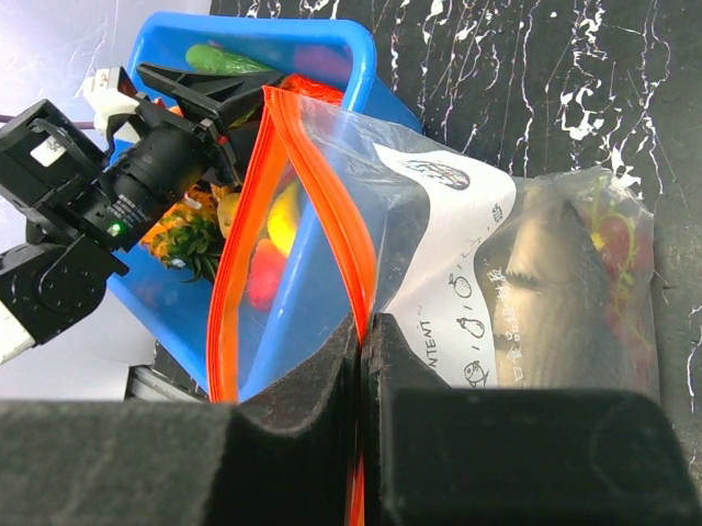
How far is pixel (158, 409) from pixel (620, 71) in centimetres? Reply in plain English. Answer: It comes to 38.8 centimetres.
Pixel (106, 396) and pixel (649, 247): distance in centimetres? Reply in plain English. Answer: I'd say 73.5 centimetres.
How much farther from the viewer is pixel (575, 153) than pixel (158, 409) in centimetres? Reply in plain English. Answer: Around 30.6 centimetres, I think.
